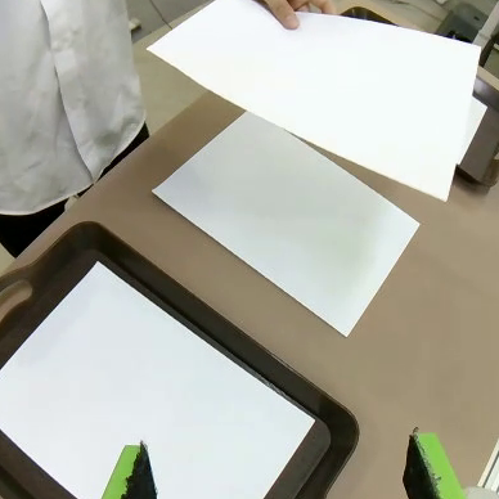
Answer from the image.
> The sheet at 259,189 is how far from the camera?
58.7 cm
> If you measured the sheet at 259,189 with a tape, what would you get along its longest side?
29.2 cm
